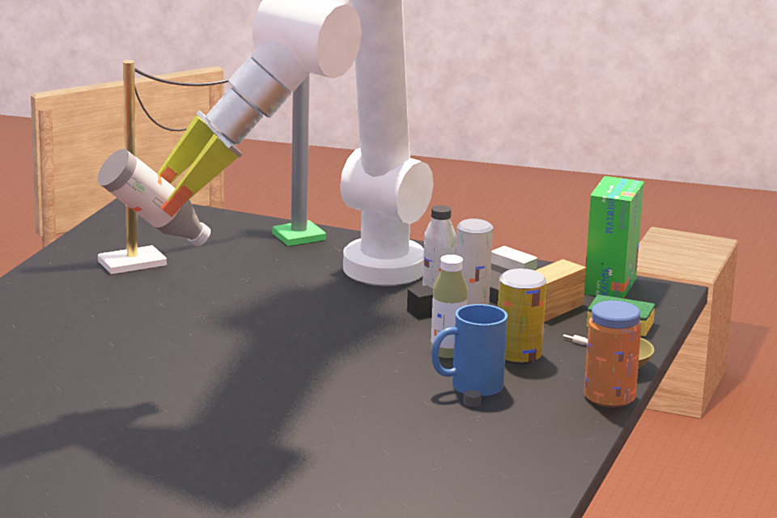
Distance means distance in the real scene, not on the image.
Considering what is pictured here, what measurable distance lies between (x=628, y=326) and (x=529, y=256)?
1.675 ft

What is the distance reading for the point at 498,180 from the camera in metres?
6.19

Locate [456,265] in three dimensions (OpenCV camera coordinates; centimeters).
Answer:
(9.5, 0.9, 287.9)

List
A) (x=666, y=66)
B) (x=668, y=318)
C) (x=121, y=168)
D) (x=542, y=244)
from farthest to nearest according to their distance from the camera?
(x=666, y=66), (x=542, y=244), (x=668, y=318), (x=121, y=168)

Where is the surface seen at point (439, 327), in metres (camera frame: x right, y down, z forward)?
(0.073, 0.097, 2.908)

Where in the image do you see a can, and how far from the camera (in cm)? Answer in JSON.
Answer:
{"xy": [475, 258], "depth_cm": 303.5}

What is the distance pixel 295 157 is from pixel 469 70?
3016 mm

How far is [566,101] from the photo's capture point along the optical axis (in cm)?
620.7

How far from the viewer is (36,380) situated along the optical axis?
2814 millimetres

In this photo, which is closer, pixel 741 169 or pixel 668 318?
pixel 668 318

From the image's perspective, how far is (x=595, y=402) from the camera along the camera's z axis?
2789 millimetres

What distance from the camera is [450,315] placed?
289.6 centimetres

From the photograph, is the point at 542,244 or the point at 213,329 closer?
the point at 213,329

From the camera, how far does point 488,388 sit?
2.81m

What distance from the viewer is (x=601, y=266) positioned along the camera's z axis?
10.262ft

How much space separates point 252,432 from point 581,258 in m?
3.02

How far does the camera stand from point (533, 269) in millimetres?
3235

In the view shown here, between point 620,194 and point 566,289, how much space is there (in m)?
0.17

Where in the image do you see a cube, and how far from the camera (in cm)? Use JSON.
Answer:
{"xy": [420, 301], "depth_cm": 304.0}
